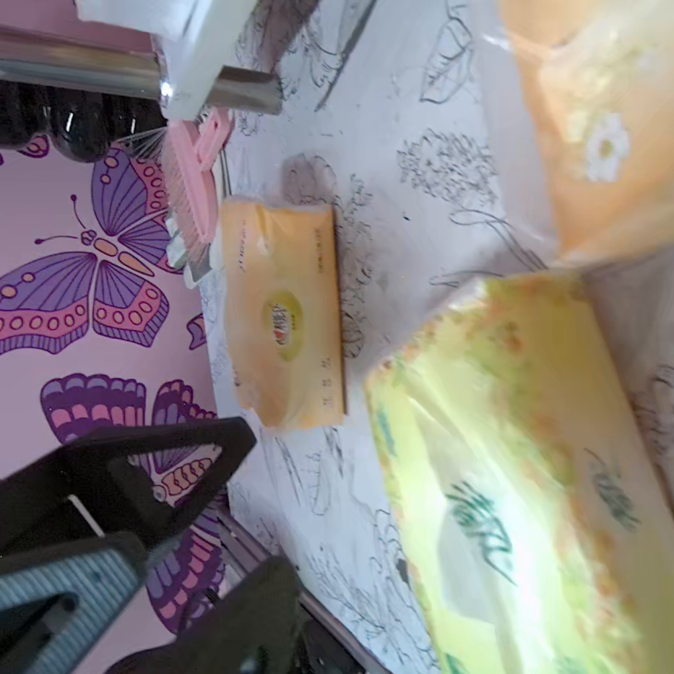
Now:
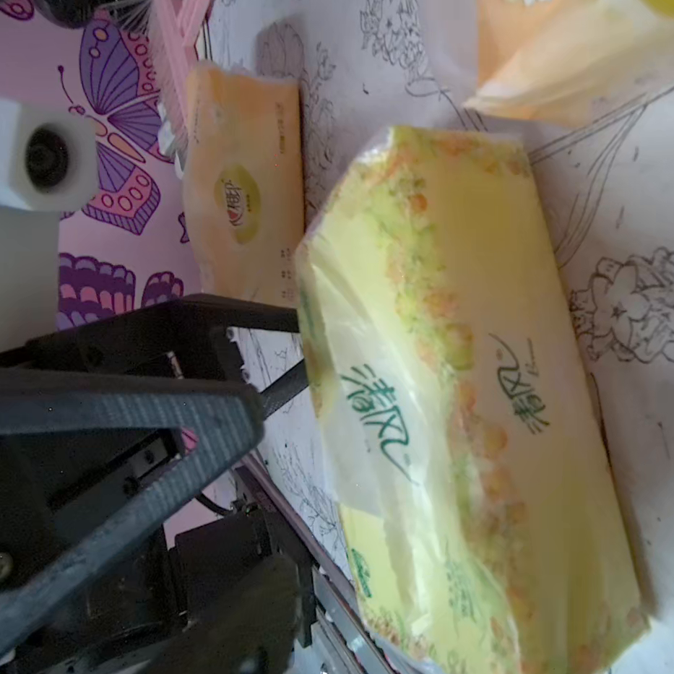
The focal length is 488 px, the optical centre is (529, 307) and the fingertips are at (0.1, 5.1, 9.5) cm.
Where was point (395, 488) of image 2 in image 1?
[500, 593]
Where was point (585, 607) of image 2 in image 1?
out of view
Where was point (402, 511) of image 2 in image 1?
[508, 614]
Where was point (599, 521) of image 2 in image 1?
out of view
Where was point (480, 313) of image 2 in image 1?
[574, 431]
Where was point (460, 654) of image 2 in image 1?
out of view
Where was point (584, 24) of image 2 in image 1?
[658, 216]
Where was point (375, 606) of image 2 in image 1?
out of view
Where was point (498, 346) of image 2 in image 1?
[590, 458]
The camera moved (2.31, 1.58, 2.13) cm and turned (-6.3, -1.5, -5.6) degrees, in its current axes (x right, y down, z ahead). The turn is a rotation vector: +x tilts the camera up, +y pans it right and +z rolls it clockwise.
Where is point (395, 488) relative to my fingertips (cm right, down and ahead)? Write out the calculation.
In image 1: (500, 593)
Lens distortion: small
With the camera's turn undone = (500, 593) rotated by (6.3, 1.5, 5.6) degrees = (490, 521)
Parallax in x = 490 - 395 = 95 px
Pixels from centre = 490 - 529 = -39 px
Depth = (focal length * move right - pixels from centre * move ahead) / parallax = (488 * 2.31 - (-39) * 2.13) / 95 = (1127.28 - (-83.07)) / 95 = 1210.35 / 95 = 12.7 cm
Right of the camera ~ -3.5 cm
Down from the camera ~ 4.4 cm
From the fingertips = (right, down, depth) - fingertips = (-3.5, 4.4, 12.7) - (0.1, 5.1, 9.5) = (-3.6, -0.7, 3.2) cm
Between the fingers? no
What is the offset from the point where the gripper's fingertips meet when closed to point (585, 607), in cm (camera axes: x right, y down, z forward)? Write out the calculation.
In image 1: out of view, so can't triangulate
Depth by eye ~ 10.9 cm
Right of the camera ~ 1.3 cm
Down from the camera ~ 6.3 cm
From the fingertips = (right, down, depth) - fingertips = (1.3, 6.3, 10.9) - (0.1, 5.1, 9.5) = (1.2, 1.2, 1.4) cm
Between the fingers? maybe
